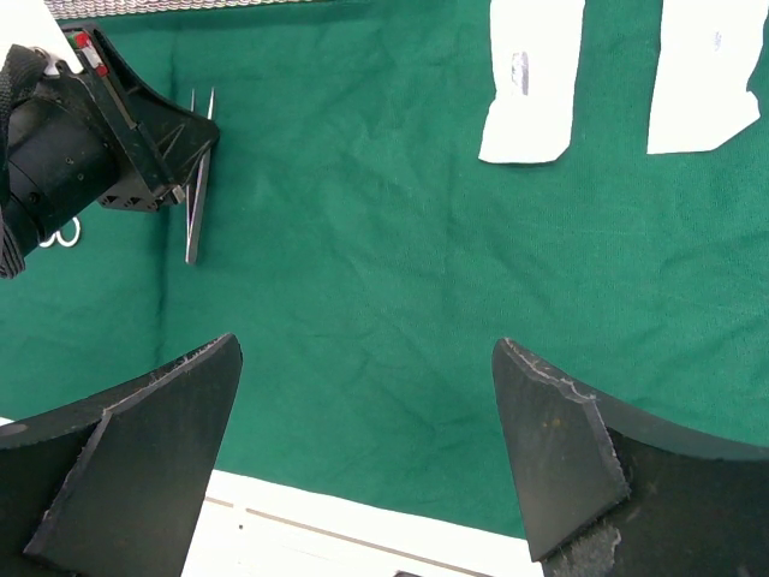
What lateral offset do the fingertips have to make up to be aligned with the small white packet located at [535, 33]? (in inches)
Right 3.7 in.
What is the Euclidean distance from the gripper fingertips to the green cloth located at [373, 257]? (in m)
0.175 m.
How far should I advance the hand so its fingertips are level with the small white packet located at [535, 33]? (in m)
0.217 m.
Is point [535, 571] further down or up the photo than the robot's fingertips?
Down.
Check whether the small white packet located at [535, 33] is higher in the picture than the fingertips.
Yes.
